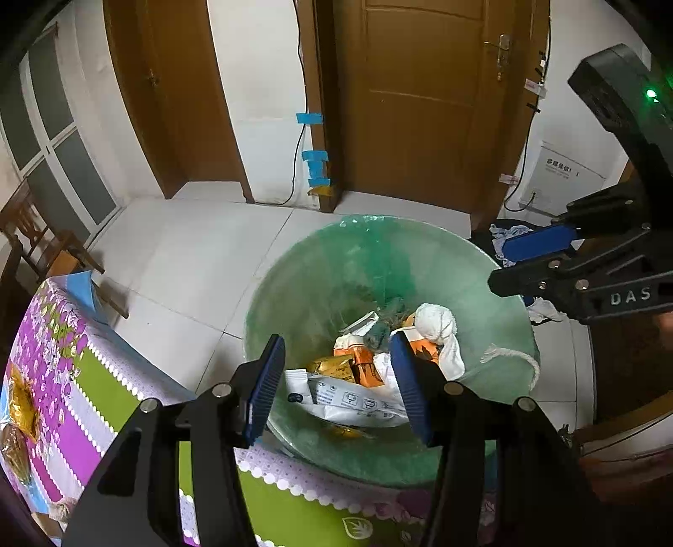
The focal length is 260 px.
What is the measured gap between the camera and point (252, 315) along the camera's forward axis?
0.21 m

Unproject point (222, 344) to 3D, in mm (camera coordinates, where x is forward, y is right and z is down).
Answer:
(972, -484, 273)

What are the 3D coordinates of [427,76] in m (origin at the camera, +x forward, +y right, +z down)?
(0.852, 0.404, -0.918)

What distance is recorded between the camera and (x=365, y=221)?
10.11 inches

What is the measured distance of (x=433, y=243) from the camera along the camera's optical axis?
0.26 metres

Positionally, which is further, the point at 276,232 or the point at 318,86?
the point at 276,232

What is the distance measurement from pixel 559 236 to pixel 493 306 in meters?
0.12

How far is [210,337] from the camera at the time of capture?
99.2 cm

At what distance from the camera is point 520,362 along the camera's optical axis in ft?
0.55

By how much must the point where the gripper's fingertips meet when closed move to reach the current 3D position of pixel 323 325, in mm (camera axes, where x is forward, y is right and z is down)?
(199, -20, 26)

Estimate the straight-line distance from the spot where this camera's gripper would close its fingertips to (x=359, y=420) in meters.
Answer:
0.12

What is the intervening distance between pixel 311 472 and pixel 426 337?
207mm

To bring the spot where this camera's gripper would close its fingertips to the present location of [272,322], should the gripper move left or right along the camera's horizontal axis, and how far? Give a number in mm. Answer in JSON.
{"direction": "left", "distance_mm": 64}

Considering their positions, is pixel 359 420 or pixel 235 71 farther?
pixel 235 71

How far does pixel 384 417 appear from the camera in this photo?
209 mm

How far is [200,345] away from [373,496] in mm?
1066

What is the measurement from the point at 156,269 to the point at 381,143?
4.773ft

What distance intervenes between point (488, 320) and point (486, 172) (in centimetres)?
122.0

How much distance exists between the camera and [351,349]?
0.30 m

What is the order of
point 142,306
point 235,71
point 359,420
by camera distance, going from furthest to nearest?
point 142,306, point 235,71, point 359,420

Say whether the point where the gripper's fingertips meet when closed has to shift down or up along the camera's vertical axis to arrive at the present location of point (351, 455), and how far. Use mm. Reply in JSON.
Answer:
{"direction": "down", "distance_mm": 102}

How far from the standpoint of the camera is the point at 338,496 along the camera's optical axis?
0.11 m

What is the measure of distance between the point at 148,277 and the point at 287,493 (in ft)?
5.09

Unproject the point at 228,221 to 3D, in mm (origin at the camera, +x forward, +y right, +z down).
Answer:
(1432, -667, -341)

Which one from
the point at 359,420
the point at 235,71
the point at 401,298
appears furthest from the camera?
the point at 235,71

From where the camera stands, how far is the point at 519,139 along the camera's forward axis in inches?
29.45

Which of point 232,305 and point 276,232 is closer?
point 232,305
